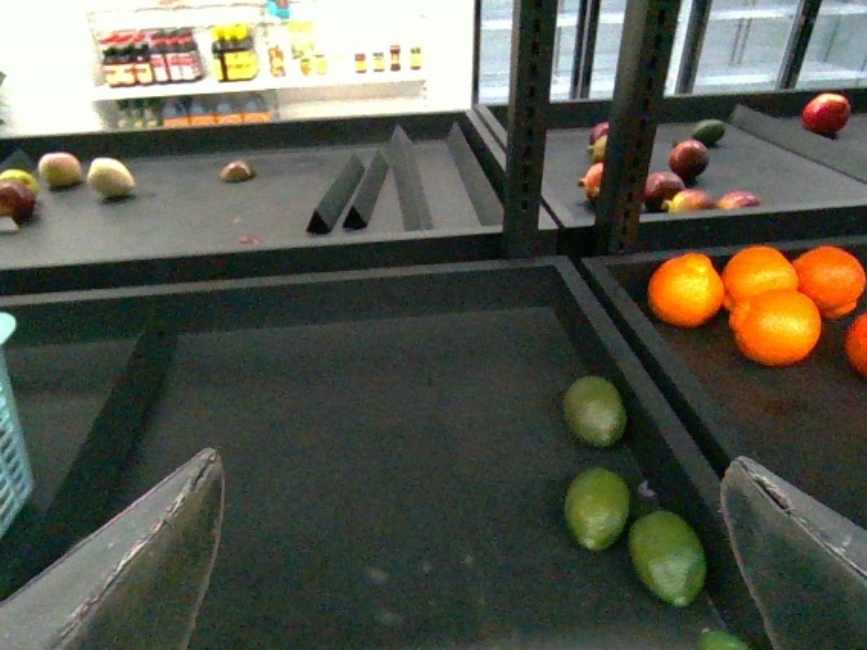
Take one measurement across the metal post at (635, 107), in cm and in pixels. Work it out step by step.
Physical span ≈ 5.9 cm
Edges: (612, 103), (657, 111)
Apparent span = √((657 − 612)² + (111 − 103)²) = 46 px
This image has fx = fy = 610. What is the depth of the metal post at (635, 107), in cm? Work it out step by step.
Distance = focal length × physical span ÷ apparent span = 610 × 5.9 ÷ 46 = 78.2 cm
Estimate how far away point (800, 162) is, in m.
1.359
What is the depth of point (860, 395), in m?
0.716
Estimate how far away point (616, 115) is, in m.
0.814
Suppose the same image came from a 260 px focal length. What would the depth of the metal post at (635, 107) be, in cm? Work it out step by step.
Distance = focal length × physical span ÷ apparent span = 260 × 5.9 ÷ 46 = 33.3 cm
